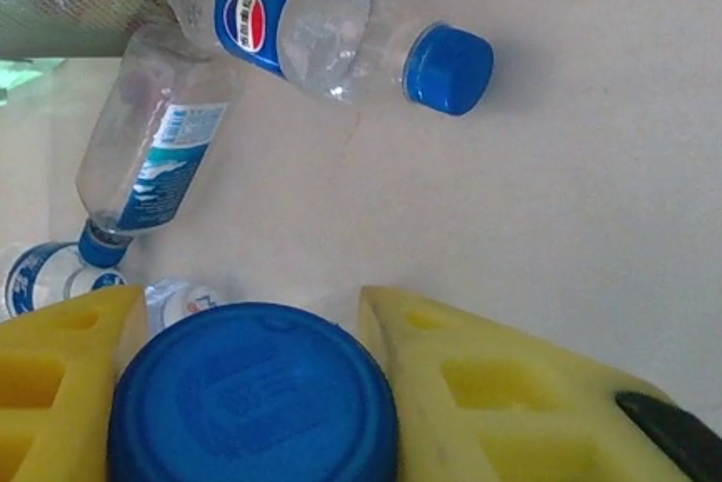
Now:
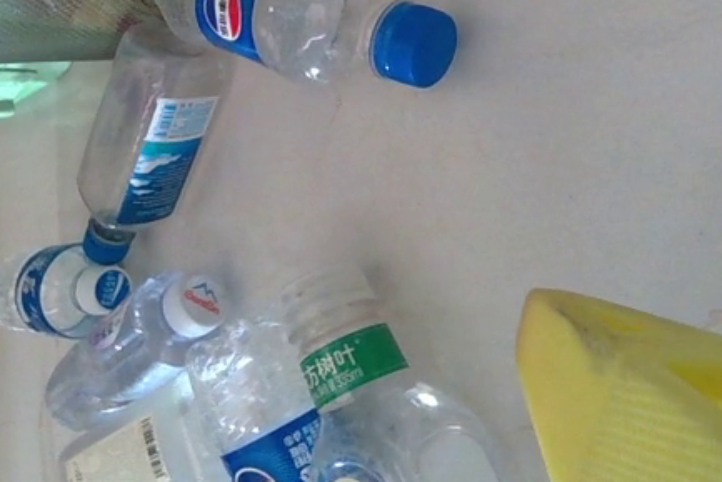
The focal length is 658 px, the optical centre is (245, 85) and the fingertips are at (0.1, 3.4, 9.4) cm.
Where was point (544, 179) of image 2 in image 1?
[577, 217]
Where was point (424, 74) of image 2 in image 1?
[458, 102]
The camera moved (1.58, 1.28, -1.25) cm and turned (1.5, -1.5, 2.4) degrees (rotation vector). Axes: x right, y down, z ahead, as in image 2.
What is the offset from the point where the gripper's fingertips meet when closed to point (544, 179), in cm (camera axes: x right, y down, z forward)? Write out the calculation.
Match in image 1: (577, 217)
Lens distortion: small
Without the rotation = (577, 217) rotated by (-1.5, 1.5, -2.4) degrees = (607, 222)
Shift in x = 607 - 544 = 63 px
Pixels from centre = 607 - 245 = 362 px
Depth = (focal length * move right - pixels from centre * move ahead) / shift = (658 * 1.58 - 362 * (-1.25)) / 63 = (1039.64 - (-452.5)) / 63 = 1492.14 / 63 = 23.7 cm
Right of the camera = (x - centre x) * depth / focal length = (544 - 245) * 23.7 / 658 = 10.8 cm
Down from the camera = (y - centre y) * depth / focal length = (179 - 85) * 23.7 / 658 = 3.4 cm
From the fingertips = (right, down, depth) - fingertips = (10.8, 3.4, 23.7) - (0.1, 3.4, 9.4) = (10.7, 0.0, 14.3) cm
Would closing now pinch that exact spot? no
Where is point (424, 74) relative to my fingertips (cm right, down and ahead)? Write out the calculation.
Match in image 1: (458, 102)
Lens distortion: small
Without the rotation = (458, 102) rotated by (-1.5, 1.5, -2.4) degrees = (478, 110)
Shift in x = 478 - 424 = 54 px
Pixels from centre = 478 - 245 = 233 px
Depth = (focal length * move right - pixels from centre * move ahead) / shift = (658 * 1.58 - 233 * (-1.25)) / 54 = (1039.64 - (-291.25)) / 54 = 1330.89 / 54 = 24.6 cm
Right of the camera = (x - centre x) * depth / focal length = (424 - 245) * 24.6 / 658 = 6.7 cm
Down from the camera = (y - centre y) * depth / focal length = (74 - 85) * 24.6 / 658 = -0.4 cm
From the fingertips = (right, down, depth) - fingertips = (6.7, -0.4, 24.6) - (0.1, 3.4, 9.4) = (6.6, -3.8, 15.2) cm
Would closing now pinch that exact spot? no
